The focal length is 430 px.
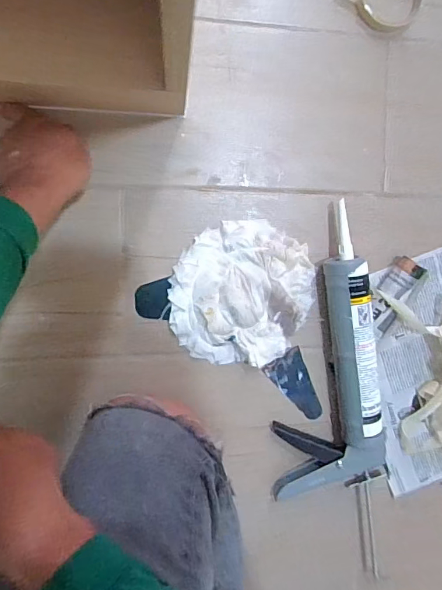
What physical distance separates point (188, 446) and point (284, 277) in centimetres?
21.9

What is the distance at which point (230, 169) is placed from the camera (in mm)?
525

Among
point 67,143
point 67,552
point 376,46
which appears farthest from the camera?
point 376,46

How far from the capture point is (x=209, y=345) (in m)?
0.550

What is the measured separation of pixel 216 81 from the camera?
19.88 inches

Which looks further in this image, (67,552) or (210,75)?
(210,75)

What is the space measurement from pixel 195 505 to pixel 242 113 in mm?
431

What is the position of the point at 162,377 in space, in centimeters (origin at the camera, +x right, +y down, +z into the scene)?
(-7.2, 10.1, 57.0)

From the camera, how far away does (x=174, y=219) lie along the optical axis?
1.718ft

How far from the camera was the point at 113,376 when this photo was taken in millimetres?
561

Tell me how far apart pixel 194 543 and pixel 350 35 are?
581mm

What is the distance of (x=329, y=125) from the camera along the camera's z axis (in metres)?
0.523

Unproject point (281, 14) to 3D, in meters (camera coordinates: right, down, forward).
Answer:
(0.075, -0.348, 0.498)

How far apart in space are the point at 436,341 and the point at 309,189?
0.282m

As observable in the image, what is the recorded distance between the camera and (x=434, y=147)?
0.565 m

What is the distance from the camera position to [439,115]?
549 millimetres

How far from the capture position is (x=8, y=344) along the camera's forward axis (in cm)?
53.2

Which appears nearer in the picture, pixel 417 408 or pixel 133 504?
pixel 133 504

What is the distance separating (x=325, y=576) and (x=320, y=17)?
740mm

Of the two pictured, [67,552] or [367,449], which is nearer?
[67,552]

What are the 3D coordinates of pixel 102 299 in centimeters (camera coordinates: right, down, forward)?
(-14.1, 0.2, 54.3)

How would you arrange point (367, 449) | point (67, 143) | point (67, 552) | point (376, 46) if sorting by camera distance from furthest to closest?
point (367, 449) > point (376, 46) > point (67, 143) > point (67, 552)
